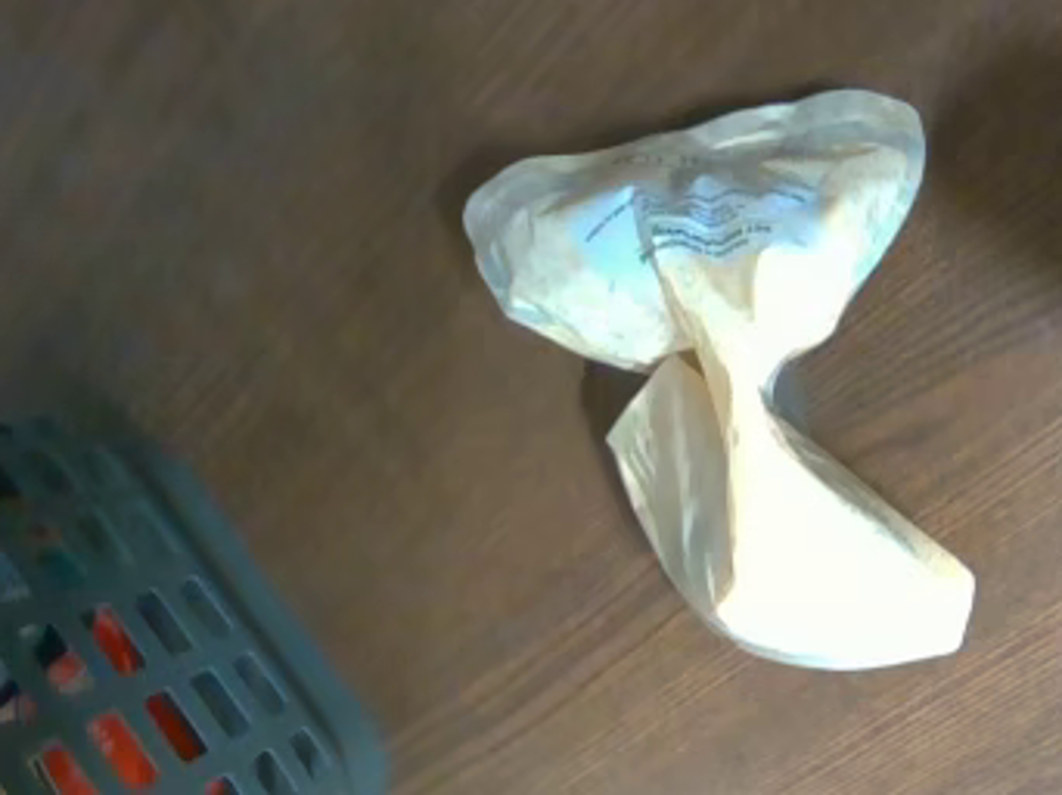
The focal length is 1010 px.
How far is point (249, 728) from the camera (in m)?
0.365
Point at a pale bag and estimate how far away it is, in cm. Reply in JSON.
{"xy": [681, 249], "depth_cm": 27.0}
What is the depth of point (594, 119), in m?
0.345
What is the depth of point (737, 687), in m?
0.371
